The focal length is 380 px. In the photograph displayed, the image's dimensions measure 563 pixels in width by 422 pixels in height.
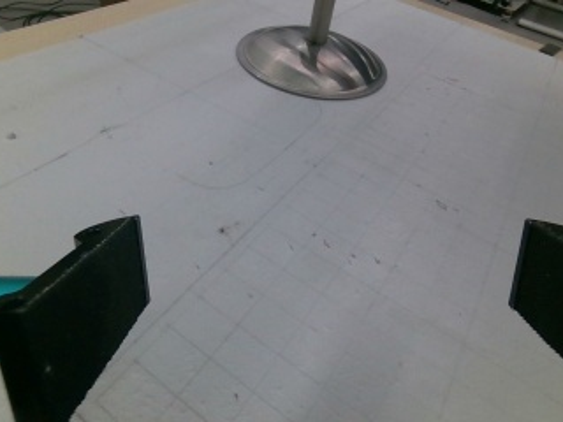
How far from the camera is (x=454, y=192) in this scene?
0.891 feet

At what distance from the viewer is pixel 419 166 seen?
288 mm

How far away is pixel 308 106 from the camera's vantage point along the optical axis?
0.33 meters

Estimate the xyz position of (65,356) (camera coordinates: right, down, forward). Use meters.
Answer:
(-0.037, 0.025, 0.066)

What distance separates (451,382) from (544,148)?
0.865 feet

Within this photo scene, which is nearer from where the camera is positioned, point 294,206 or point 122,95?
point 294,206

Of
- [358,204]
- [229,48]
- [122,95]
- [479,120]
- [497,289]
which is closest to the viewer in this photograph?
[497,289]

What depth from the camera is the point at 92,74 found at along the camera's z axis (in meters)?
0.31

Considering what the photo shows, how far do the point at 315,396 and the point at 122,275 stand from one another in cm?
11.1

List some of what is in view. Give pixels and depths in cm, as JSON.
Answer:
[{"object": "stand", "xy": [310, 60], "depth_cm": 36.7}]

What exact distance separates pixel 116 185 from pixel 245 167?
0.08m

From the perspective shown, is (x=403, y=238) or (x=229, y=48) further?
(x=229, y=48)

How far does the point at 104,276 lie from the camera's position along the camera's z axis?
3.08 inches

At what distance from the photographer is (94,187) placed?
0.23 meters

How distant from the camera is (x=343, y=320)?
0.19 m

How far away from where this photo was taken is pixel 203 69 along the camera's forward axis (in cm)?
34.5

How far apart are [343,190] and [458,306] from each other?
0.10 metres

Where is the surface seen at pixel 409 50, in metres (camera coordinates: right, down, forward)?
(0.153, -0.193, 0.453)
